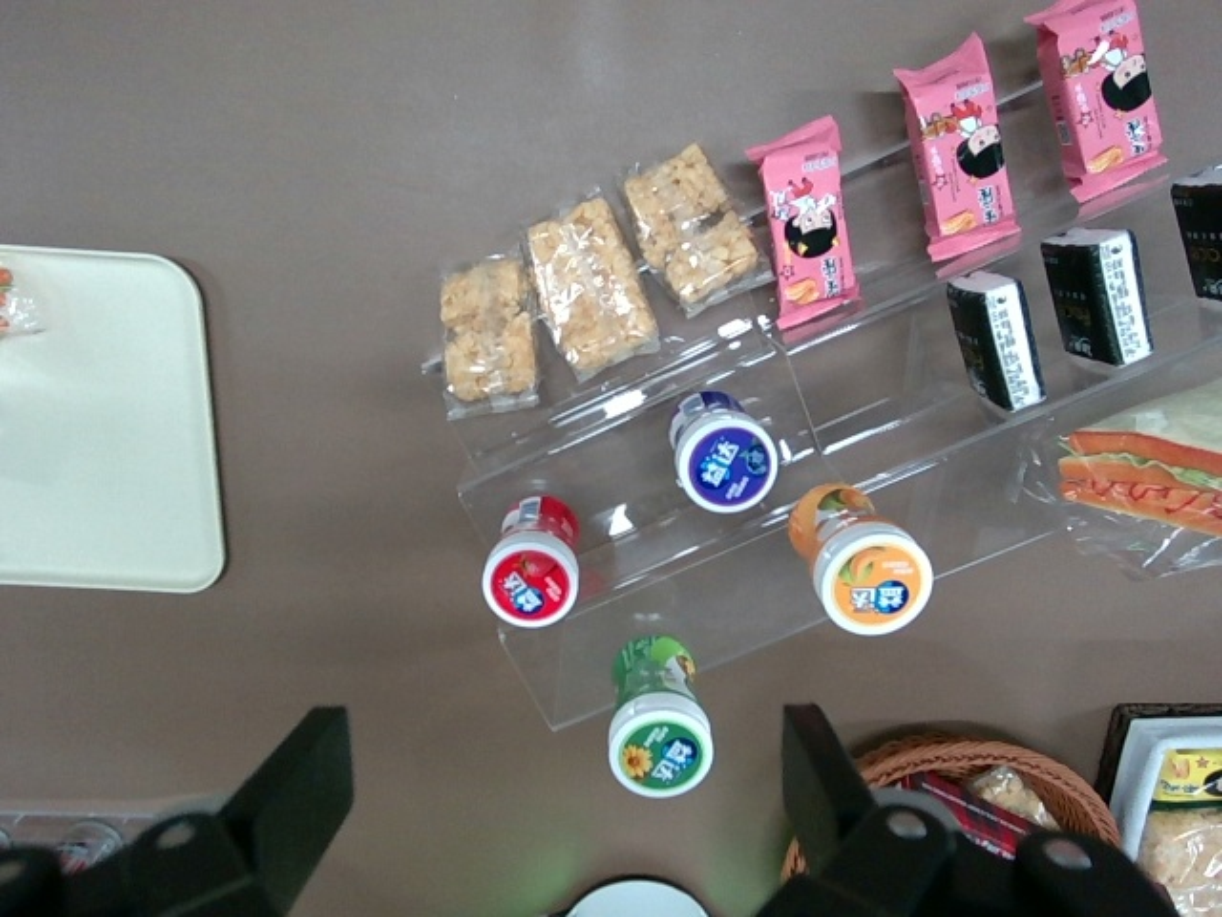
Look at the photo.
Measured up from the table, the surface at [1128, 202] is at 6.7 centimeters.
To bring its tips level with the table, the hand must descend 42.3 centimeters.
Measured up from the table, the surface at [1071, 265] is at 11.9 centimeters.
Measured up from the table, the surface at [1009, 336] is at 14.1 centimeters.
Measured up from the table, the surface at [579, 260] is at 3.4 centimeters.
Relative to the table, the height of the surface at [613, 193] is 0.0 centimeters.
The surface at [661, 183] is 2.3 centimeters above the table.
